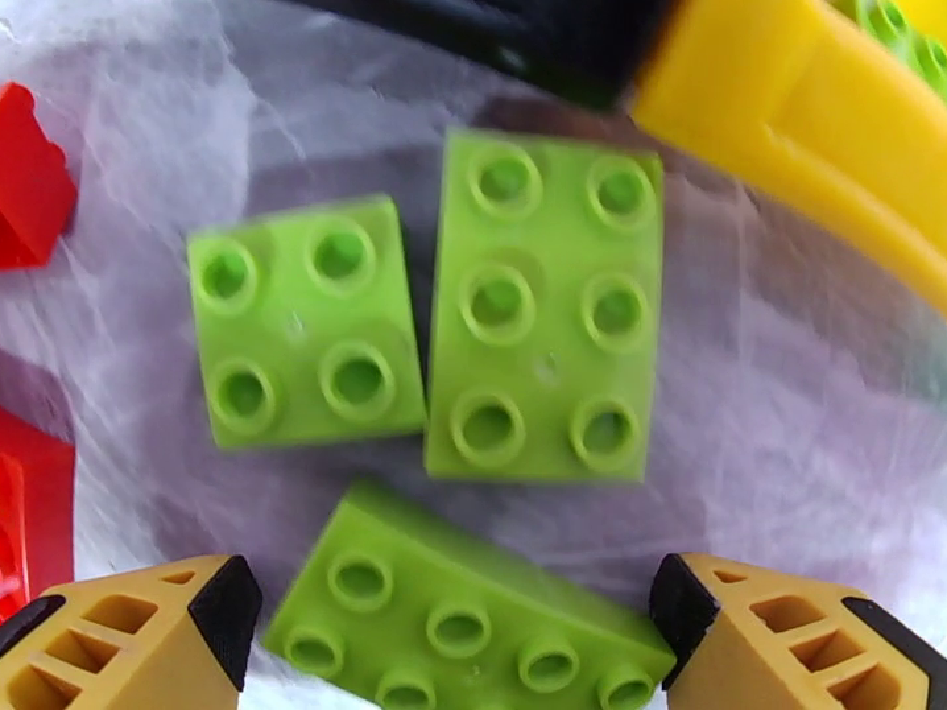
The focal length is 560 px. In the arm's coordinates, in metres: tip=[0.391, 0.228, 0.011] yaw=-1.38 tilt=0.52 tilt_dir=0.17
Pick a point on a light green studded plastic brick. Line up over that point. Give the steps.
Light green studded plastic brick: pixel (300, 293)
Spot straight below the gripper: (460, 589)
Offset right in the image ≈ -0.022 m
Offset up in the image ≈ 0.051 m
Image right, in the arm's axes = (cos(yaw), sin(yaw)) = (cos(-1.38), sin(-1.38)) = (0.190, -0.982)
Image up, in the arm's axes = (-sin(yaw), cos(yaw)) = (0.982, 0.190)
Move = offset right × image right + offset up × image up = -0.022 × (0.190, -0.982) + 0.051 × (0.982, 0.190) = (0.046, 0.031) m
Goal = tip + move = (0.391, 0.228) + (0.046, 0.031) = (0.437, 0.259) m
Length of the move = √(0.046² + 0.031²) = 0.055 m
Lined up before the move (within 0.02 m)? 0.055 ≥ 0.02, so no
